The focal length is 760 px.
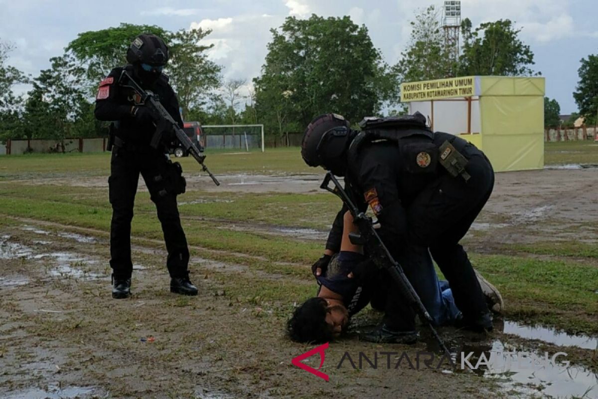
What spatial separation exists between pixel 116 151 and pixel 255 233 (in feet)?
14.5

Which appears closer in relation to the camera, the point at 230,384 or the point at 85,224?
the point at 230,384

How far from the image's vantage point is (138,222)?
1187 centimetres

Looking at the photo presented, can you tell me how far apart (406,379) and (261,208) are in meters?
9.88

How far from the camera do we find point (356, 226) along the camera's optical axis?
16.0 feet

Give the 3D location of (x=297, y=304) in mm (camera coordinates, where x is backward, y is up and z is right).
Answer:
(-6031, -832, -14)

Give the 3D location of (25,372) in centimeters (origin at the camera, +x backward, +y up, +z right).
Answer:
(-451, -102, -161)

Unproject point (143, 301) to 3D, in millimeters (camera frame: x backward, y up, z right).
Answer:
(-6367, -853, -1294)

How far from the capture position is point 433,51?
57.2 m

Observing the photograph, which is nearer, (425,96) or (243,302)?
(243,302)

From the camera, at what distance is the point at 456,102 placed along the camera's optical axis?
25.3m

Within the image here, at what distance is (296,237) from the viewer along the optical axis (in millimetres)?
10250

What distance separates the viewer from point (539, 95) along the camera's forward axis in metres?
24.6

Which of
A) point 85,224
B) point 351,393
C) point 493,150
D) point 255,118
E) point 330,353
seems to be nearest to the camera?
point 351,393

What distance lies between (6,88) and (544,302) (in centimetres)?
6728

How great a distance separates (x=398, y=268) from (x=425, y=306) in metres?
0.50

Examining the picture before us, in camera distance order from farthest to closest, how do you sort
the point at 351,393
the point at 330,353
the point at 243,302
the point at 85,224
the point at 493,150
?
the point at 493,150 > the point at 85,224 > the point at 243,302 > the point at 330,353 > the point at 351,393

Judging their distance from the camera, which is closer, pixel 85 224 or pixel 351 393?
pixel 351 393

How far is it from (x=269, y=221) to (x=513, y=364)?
787 cm

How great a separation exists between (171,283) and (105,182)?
16.3m

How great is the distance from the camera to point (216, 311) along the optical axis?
19.5ft

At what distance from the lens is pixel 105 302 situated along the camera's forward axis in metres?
6.39

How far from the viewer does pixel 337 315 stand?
16.4ft
